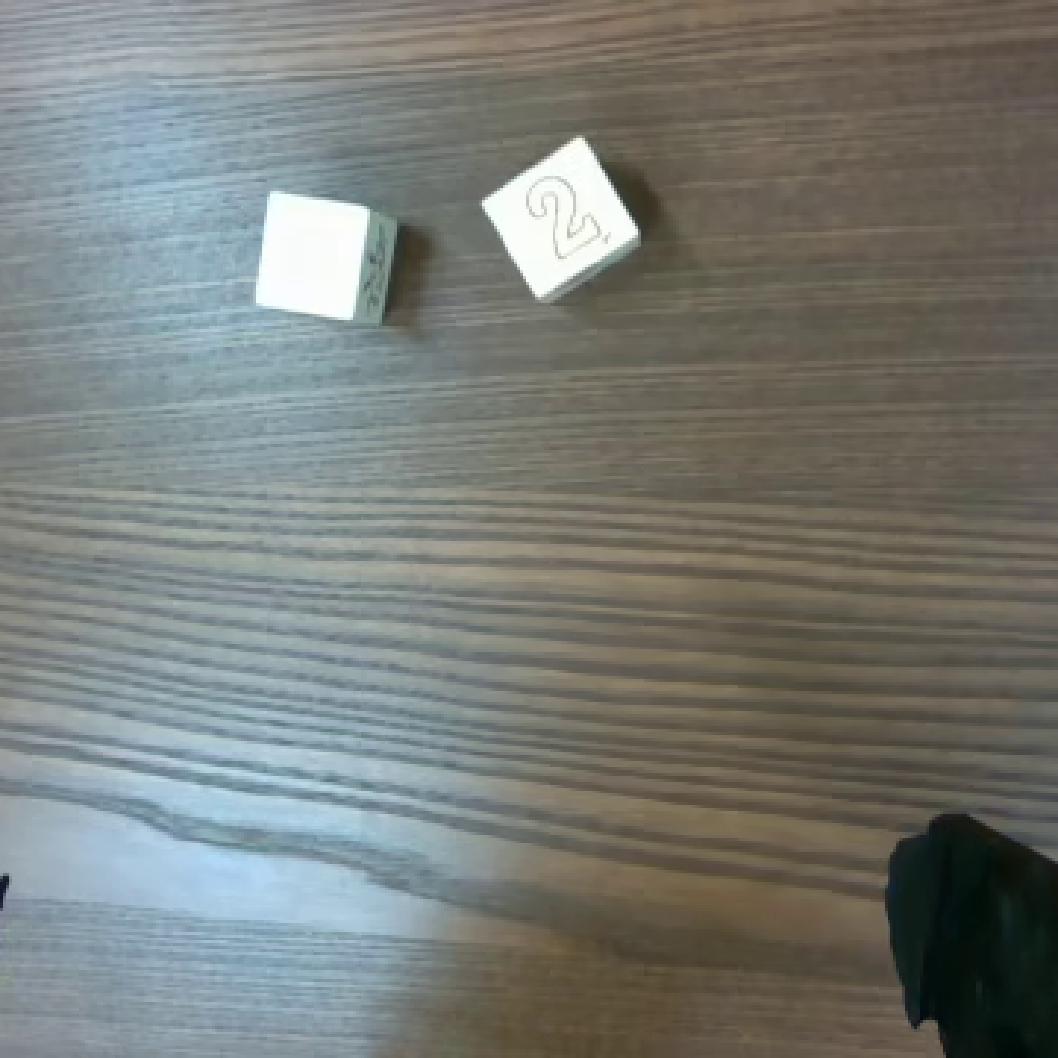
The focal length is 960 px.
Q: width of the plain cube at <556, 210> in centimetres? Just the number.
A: 3.0
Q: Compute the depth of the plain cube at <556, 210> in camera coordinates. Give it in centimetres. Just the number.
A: 24.1
